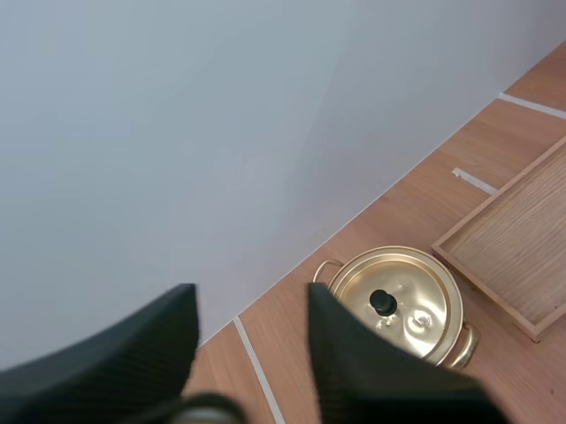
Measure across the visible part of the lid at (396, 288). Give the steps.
Real span ≈ 15.6 cm
Endpoints: (355, 258), (458, 334)
Span in pixels = √((458 − 355)² + (334 − 258)²) = 128 px
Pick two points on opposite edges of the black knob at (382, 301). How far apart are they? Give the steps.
Real span ≈ 3.4 cm
Endpoints: (373, 292), (393, 312)
Span in pixels = √((393 − 373)² + (312 − 292)²) = 28 px
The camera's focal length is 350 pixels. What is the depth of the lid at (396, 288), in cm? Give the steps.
Distance = focal length × real span ÷ span in pixels = 350 × 15.6 ÷ 128 = 42.7 cm
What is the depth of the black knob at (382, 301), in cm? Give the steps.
Distance = focal length × real span ÷ span in pixels = 350 × 3.4 ÷ 28 = 42.5 cm
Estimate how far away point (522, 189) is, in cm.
47.6
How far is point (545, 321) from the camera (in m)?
0.37
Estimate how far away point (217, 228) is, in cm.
48.9
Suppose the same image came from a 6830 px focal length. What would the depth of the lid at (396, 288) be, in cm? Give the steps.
Distance = focal length × real span ÷ span in pixels = 6830 × 15.6 ÷ 128 = 832.4 cm
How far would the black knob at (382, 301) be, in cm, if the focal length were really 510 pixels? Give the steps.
Distance = focal length × real span ÷ span in pixels = 510 × 3.4 ÷ 28 = 61.9 cm
